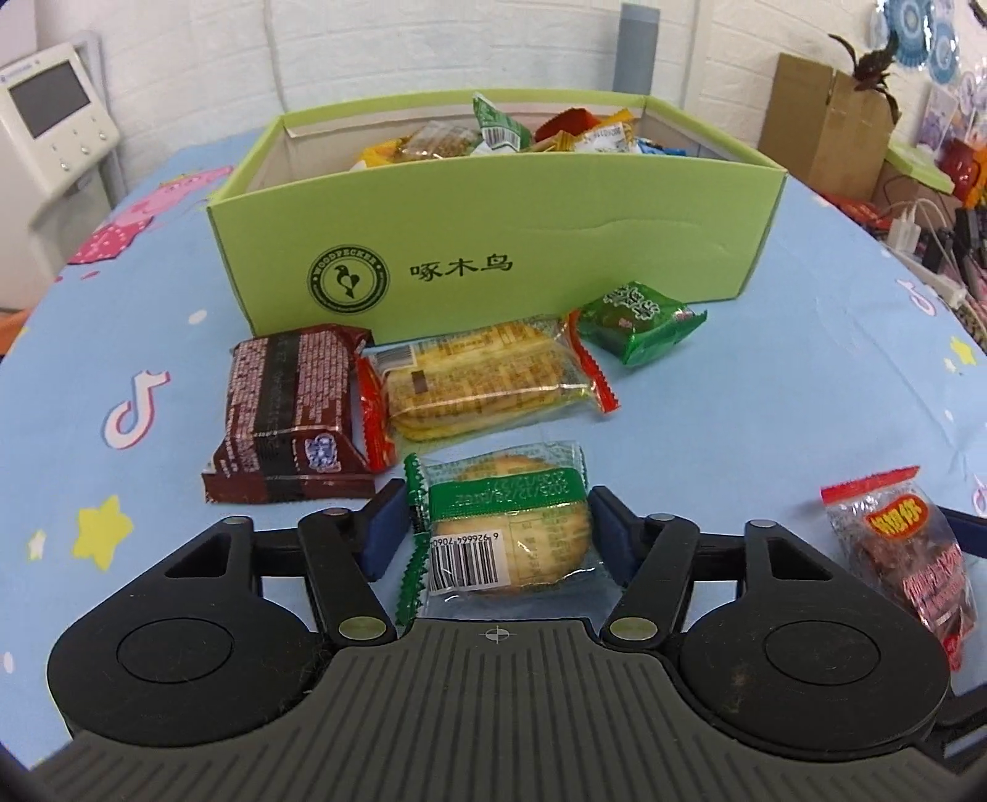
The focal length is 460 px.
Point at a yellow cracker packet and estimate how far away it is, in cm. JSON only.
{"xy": [482, 383], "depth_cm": 17.9}
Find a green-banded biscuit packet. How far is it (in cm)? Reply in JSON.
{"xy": [506, 525], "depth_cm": 12.9}
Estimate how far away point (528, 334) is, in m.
0.199
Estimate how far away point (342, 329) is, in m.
0.193
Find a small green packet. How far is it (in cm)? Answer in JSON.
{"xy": [641, 318], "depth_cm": 19.9}
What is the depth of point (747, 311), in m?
0.258
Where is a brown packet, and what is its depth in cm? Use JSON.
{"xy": [289, 406], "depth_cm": 16.2}
